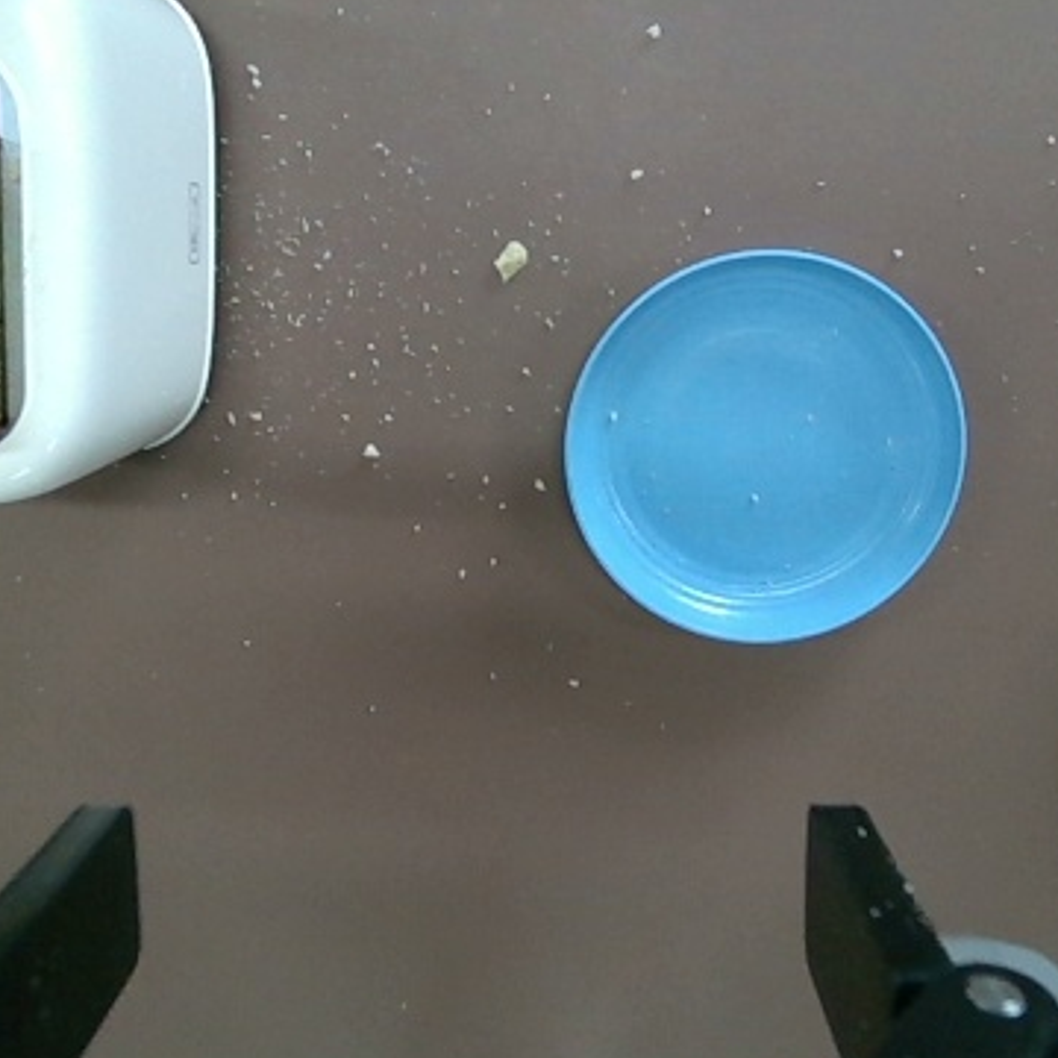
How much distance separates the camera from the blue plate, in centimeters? approx. 58.0 centimeters
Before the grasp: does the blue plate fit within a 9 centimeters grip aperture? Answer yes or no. no
